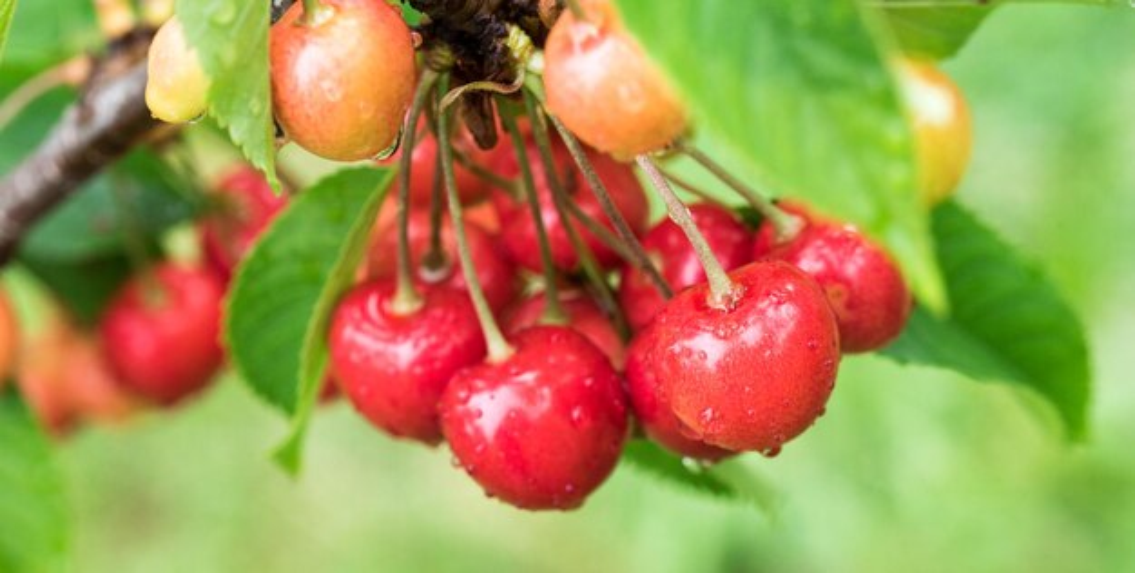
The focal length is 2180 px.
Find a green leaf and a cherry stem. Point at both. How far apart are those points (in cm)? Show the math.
Green leaf: at (301, 291), depth: about 30.6 cm
Cherry stem: at (463, 247), depth: about 26.2 cm
Difference in the image plane: about 2.5 cm
Depth difference = 30.6 - 26.2 = 4.4 cm
Total distance = sqrt(difference in the image plane^2 + depth difference^2) = sqrt(2.5^2 + 4.4^2) = 5.1 cm
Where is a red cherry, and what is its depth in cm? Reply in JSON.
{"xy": [746, 358], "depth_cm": 23.3}
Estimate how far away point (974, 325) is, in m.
0.30
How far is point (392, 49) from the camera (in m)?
0.23
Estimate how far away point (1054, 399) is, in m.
0.30
